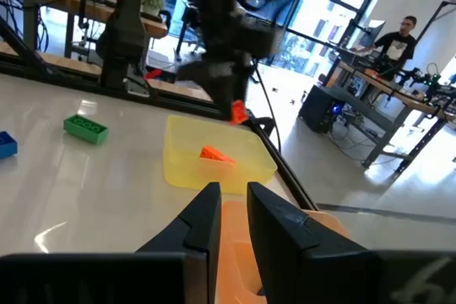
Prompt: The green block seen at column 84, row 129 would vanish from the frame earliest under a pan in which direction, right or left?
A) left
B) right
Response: B) right

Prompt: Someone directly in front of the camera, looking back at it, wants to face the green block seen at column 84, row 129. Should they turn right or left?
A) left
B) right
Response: B) right

